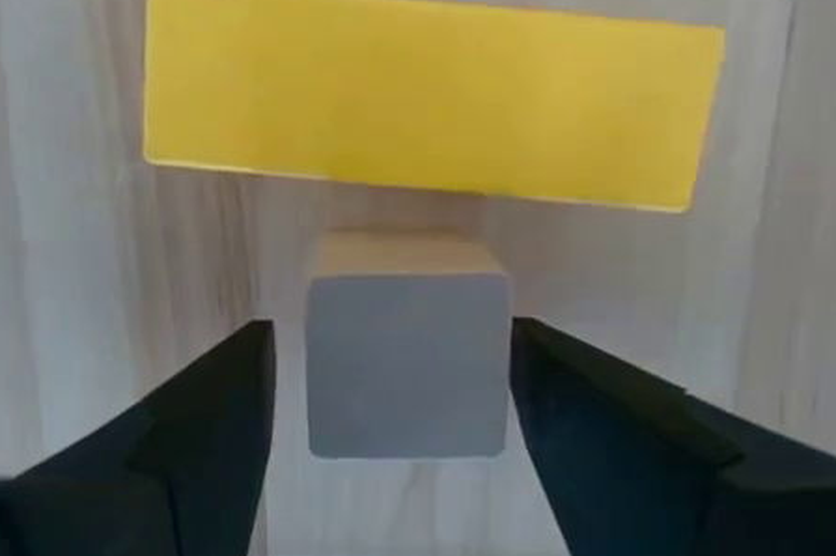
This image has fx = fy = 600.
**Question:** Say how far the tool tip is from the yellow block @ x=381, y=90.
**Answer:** It measures 46 mm.

